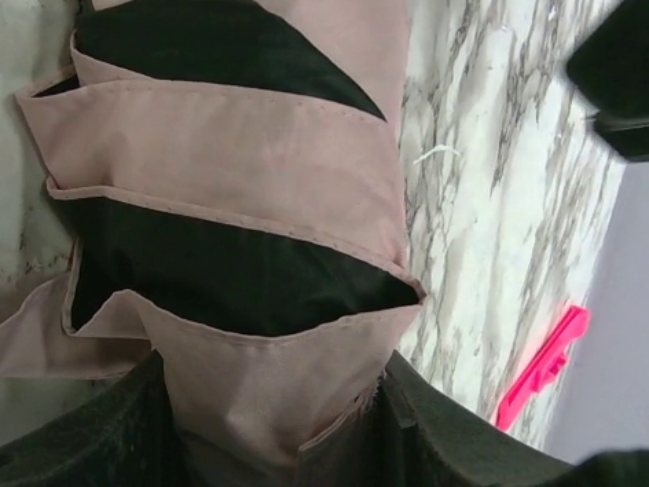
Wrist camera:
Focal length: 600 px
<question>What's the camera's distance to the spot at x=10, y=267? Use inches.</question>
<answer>about 4.4 in</answer>
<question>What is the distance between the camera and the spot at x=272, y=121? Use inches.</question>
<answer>about 3.7 in</answer>
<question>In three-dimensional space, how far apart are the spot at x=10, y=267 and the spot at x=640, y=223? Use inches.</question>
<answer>about 23.9 in</answer>
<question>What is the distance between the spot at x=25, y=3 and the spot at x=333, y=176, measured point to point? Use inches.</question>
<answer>about 2.4 in</answer>
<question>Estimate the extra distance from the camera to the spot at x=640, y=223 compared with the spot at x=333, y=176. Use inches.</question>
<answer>about 19.4 in</answer>
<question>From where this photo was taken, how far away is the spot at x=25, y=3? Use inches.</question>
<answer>about 4.0 in</answer>
